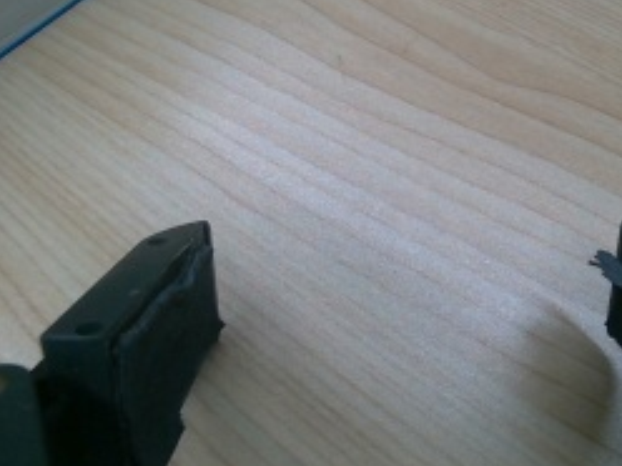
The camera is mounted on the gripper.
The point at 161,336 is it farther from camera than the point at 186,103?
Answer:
no
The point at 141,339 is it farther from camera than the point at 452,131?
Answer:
no
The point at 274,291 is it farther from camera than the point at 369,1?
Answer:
no
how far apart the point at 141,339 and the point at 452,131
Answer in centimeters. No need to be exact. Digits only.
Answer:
9
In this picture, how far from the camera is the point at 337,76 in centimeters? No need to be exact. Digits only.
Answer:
14
